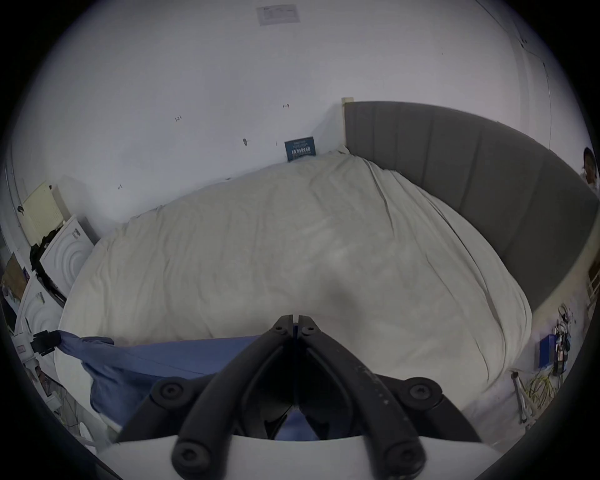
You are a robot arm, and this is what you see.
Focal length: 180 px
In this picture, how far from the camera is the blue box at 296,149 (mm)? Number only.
979

